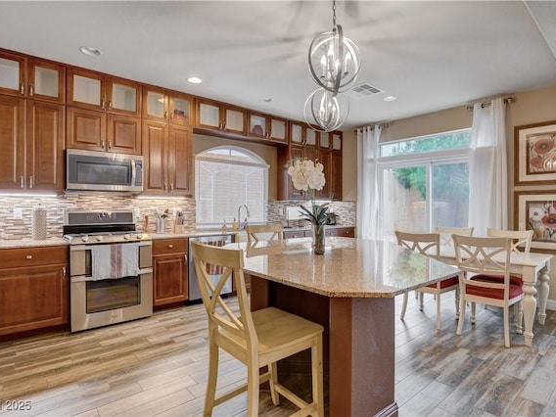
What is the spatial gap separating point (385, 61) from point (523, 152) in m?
2.36

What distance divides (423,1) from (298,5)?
2.92 ft

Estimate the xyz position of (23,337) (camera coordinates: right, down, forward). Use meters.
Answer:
(-2.39, 1.21, 3.04)

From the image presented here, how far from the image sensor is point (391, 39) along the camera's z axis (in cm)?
269

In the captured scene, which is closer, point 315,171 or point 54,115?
point 315,171

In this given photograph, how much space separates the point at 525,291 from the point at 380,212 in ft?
9.68

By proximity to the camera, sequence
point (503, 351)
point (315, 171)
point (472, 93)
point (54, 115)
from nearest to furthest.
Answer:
point (315, 171)
point (503, 351)
point (54, 115)
point (472, 93)

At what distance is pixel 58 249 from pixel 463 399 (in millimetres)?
3613

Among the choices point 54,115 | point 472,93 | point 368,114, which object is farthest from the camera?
point 368,114

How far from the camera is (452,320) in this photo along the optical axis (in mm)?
3340

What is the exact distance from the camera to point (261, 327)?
1.68m

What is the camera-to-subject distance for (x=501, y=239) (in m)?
2.64

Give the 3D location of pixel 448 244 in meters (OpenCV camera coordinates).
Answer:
(2.17, 0.45, 3.91)

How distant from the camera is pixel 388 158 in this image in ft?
18.1

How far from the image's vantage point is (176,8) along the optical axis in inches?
92.8

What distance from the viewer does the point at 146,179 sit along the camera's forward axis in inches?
152

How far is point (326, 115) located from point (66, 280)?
298 centimetres

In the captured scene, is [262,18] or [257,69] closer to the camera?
[262,18]

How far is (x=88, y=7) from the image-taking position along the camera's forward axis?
2346 mm

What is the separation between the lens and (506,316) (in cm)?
271

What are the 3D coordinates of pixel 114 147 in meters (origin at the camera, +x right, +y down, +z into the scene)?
(-1.85, -0.69, 3.62)

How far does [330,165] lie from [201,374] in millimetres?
4436
